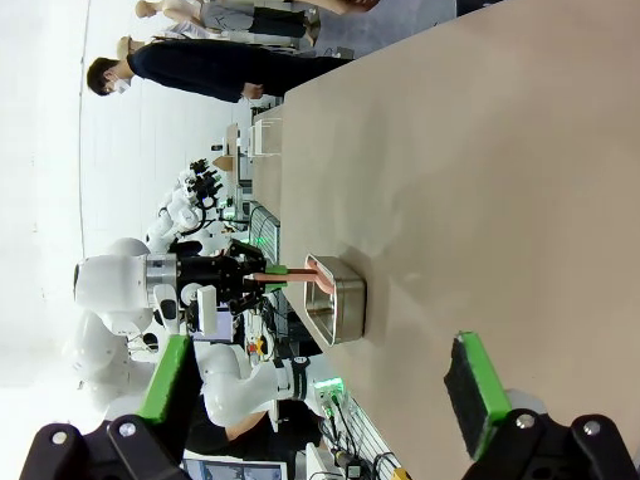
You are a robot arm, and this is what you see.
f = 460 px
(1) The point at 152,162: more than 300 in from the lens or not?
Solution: Nope.
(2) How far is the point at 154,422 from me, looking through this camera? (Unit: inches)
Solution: 4.0 in.
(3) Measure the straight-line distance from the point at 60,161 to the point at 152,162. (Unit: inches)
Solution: 41.3 in.
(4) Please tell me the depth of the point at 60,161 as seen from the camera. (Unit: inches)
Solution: 171.1 in.
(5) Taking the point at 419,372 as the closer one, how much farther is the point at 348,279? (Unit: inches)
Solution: 6.1 in.
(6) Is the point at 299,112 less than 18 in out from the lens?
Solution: Nope.
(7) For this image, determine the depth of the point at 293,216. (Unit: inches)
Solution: 46.8 in.
